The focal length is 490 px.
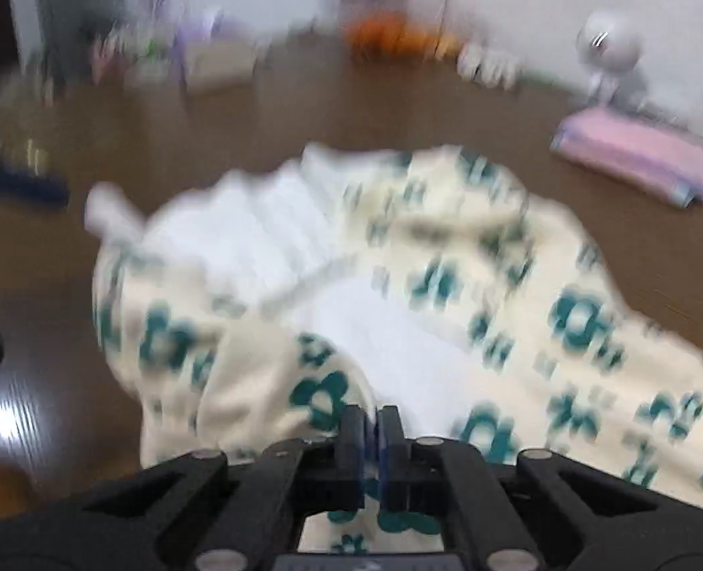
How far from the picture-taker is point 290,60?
0.688m

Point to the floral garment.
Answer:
[503,299]

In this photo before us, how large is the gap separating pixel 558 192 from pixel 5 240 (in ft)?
1.404

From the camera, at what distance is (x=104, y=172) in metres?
0.406

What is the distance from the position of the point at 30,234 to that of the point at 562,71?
2.228 feet

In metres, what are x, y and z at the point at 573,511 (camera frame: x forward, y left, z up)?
(0.065, -0.033, -0.034)

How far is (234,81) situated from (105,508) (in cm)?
62.9

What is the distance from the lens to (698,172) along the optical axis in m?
0.363

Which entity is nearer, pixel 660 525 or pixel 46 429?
pixel 660 525

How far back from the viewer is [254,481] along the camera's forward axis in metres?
0.076

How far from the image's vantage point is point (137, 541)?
0.186ft

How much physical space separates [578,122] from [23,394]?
19.31 inches

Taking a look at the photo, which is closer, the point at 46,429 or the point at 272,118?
the point at 46,429

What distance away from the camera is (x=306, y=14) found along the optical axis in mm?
1054

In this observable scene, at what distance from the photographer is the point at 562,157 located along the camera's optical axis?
15.86 inches

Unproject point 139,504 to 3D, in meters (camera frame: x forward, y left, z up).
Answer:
(0.071, 0.035, -0.035)

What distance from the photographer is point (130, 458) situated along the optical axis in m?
0.181
